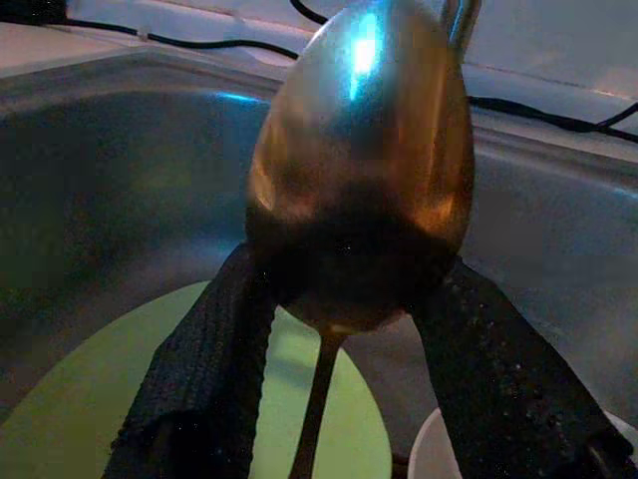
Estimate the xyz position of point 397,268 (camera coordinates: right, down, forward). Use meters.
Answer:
(0.016, 0.008, 0.080)

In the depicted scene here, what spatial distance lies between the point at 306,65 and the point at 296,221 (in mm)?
31

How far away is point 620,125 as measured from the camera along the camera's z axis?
0.342 m

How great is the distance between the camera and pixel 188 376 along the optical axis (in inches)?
2.42

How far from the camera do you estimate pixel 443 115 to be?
0.075 meters

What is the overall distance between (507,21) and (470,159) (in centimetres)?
32.7

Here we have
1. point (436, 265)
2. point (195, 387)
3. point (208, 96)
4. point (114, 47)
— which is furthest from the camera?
point (114, 47)

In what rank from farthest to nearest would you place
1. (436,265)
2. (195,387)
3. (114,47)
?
(114,47), (436,265), (195,387)

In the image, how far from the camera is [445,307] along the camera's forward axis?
7.8cm

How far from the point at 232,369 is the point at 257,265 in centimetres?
2.7

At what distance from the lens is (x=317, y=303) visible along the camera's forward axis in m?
0.087

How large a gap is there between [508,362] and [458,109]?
0.152ft

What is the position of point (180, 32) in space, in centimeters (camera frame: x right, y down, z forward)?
(-13.9, -20.1, 41.0)

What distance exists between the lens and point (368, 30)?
76 millimetres

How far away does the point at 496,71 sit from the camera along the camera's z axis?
0.354 m

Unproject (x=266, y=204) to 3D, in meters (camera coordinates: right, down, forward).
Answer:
(-0.010, -0.005, 0.082)

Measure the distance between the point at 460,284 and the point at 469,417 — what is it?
2.4cm

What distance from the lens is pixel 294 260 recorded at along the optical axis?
8.3cm

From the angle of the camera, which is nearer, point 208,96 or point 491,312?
point 491,312

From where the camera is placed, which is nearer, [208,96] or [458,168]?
[458,168]

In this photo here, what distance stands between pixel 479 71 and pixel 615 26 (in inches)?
3.95

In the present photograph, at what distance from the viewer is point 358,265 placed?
8.0cm

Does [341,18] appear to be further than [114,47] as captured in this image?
No
